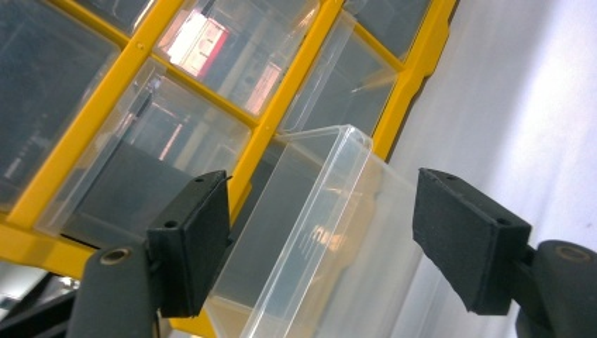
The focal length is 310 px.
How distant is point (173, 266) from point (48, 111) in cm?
15.9

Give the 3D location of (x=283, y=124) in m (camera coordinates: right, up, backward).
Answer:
(-0.011, 0.033, -0.226)

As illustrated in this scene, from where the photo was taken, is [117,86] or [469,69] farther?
[469,69]

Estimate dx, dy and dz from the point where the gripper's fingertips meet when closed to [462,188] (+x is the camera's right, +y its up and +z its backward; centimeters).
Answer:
(3.6, 0.2, 2.9)

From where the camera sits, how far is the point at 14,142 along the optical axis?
162mm

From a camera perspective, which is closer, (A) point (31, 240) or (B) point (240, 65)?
(A) point (31, 240)

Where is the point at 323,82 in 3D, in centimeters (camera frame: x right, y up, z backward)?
(1.9, 6.7, -23.5)

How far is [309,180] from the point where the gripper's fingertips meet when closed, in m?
0.127

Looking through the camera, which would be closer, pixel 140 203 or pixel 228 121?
pixel 140 203

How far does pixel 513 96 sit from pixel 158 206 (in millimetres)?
245

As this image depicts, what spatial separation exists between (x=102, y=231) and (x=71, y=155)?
0.158 ft

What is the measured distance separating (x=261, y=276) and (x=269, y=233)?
33 mm

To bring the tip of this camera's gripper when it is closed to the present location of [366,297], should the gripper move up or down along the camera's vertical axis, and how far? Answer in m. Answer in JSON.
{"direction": "down", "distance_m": 0.074}

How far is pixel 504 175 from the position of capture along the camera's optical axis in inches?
7.09

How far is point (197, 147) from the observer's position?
208 millimetres

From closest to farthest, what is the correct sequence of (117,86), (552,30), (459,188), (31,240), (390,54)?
(459,188) < (31,240) < (117,86) < (552,30) < (390,54)

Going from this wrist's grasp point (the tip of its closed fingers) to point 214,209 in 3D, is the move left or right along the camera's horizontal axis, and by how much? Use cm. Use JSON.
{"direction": "left", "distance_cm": 3.3}

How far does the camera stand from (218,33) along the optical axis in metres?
0.216

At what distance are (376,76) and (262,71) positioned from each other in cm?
10.8

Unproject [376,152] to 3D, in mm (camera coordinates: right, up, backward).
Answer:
(67, 14, -262)

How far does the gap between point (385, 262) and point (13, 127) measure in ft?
0.745

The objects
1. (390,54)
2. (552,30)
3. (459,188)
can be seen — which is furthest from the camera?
(390,54)

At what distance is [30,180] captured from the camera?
165 mm

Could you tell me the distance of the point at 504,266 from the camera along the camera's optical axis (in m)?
0.067

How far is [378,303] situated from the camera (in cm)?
19.8

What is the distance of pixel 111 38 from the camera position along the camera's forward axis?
0.182 m

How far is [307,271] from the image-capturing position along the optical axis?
0.430 ft
